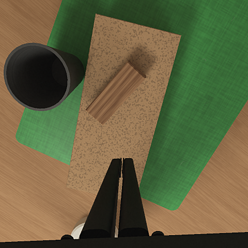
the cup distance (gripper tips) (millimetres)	228
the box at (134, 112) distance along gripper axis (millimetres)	144
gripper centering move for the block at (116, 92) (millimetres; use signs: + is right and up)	[-11, 28]
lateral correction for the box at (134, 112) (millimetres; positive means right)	10
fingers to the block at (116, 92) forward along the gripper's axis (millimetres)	118
